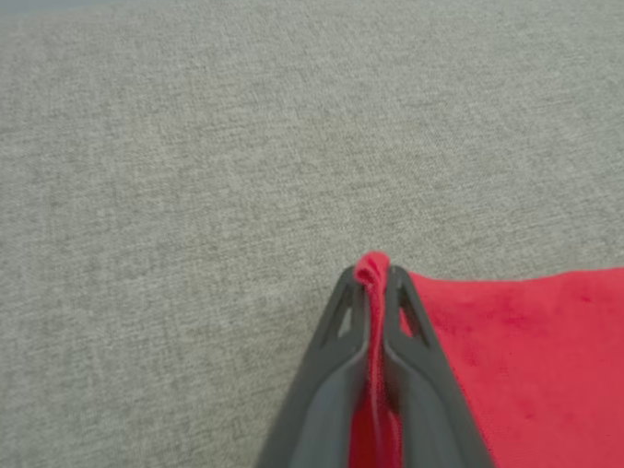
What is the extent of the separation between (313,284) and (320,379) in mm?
53

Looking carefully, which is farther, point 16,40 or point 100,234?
point 16,40

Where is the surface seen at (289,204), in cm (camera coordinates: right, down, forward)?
(-0.6, -0.9, 13.7)

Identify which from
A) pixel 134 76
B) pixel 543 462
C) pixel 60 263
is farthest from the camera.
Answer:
pixel 134 76

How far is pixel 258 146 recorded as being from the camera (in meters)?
0.147

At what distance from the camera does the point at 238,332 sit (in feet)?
0.383

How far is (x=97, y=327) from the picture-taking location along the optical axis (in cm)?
11.6

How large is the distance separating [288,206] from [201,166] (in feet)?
0.098

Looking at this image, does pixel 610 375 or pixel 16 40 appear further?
pixel 16 40

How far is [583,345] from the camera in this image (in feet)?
0.388

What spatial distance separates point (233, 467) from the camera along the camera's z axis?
10.2cm

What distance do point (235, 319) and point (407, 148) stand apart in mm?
79

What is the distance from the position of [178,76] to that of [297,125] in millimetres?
46

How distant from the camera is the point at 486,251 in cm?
13.2

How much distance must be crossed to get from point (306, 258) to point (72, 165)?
7.5cm

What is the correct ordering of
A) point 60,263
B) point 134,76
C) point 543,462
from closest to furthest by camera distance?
point 543,462 → point 60,263 → point 134,76

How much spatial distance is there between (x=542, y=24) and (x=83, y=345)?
0.216 meters

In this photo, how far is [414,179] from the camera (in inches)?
5.65

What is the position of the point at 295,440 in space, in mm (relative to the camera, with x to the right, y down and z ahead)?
(-2, 29, 62)

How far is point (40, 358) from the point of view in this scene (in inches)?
4.41

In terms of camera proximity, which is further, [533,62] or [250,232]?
[533,62]

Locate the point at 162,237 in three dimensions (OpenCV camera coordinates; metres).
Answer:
(-0.041, 0.001, 0.129)

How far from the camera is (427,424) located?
0.065m
